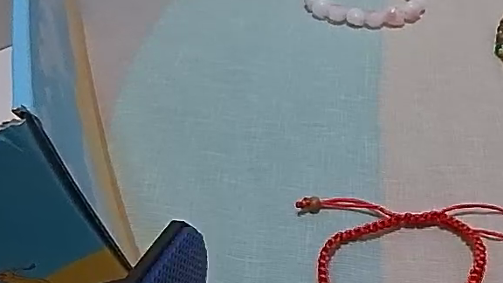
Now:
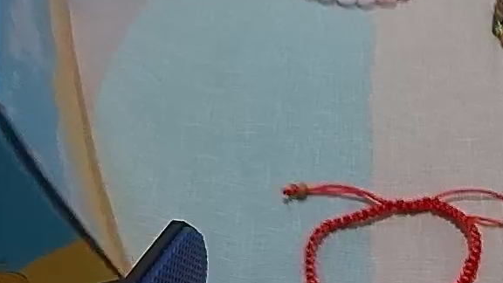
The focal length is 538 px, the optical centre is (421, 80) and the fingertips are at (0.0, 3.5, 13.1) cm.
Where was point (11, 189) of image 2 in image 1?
[44, 198]
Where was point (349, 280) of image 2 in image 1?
out of view
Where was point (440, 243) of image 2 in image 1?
[447, 255]
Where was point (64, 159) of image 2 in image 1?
[88, 168]
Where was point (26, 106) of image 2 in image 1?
[57, 119]
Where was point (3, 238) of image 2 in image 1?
[33, 246]
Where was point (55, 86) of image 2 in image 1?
[77, 97]
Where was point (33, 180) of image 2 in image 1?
[66, 191]
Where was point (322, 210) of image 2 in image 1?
[334, 222]
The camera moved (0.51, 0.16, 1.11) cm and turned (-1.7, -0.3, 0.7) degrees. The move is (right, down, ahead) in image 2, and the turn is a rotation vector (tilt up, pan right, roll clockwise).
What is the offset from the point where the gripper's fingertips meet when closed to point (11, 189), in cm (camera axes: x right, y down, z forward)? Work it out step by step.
Same point in image 1: (44, 198)
Lens distortion: too large to triangulate
Depth by eye ≈ 11.4 cm
Right of the camera ≈ -11.3 cm
Down from the camera ≈ 3.0 cm
From the fingertips = (right, down, depth) - fingertips = (-11.3, 3.0, 11.4) - (0.0, 3.5, 13.1) = (-11.3, -0.5, -1.7) cm
Is that point where the fingertips would close? no
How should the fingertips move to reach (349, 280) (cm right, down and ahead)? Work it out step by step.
Same point in image 1: out of view, so can't triangulate
Depth by eye ≈ 19.1 cm
Right of the camera ≈ -2.7 cm
Down from the camera ≈ 7.5 cm
From the fingertips = (right, down, depth) - fingertips = (-2.7, 7.5, 19.1) - (0.0, 3.5, 13.1) = (-2.7, 4.0, 6.0) cm
Is that point where the fingertips would close? no
